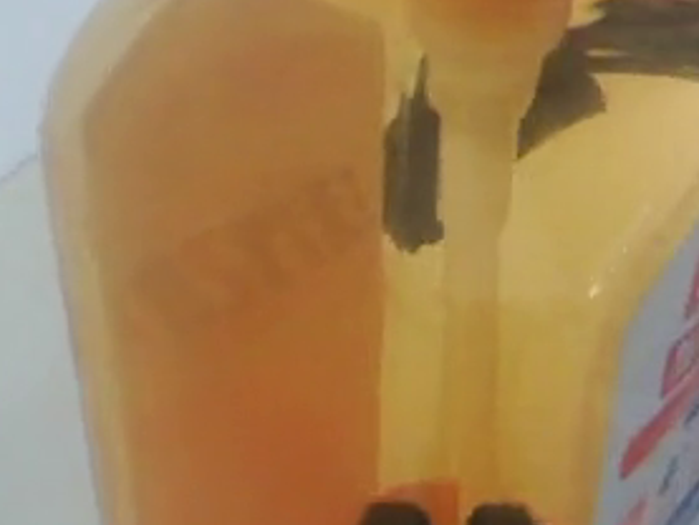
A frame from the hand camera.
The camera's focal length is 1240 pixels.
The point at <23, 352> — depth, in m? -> 0.401 m
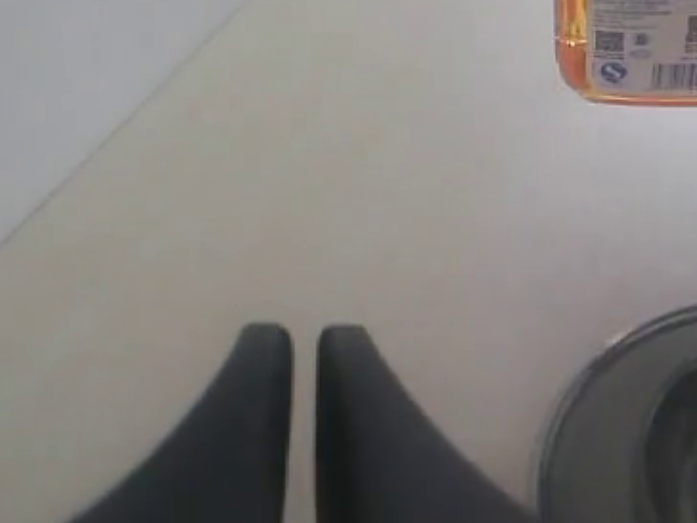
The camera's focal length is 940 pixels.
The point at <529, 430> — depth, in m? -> 0.422 m
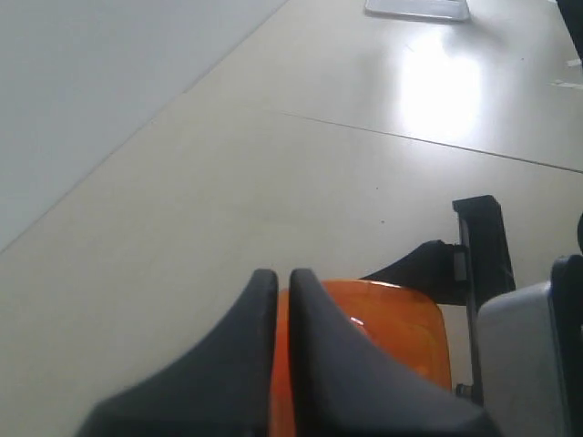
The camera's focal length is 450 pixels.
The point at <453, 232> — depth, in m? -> 0.536 m
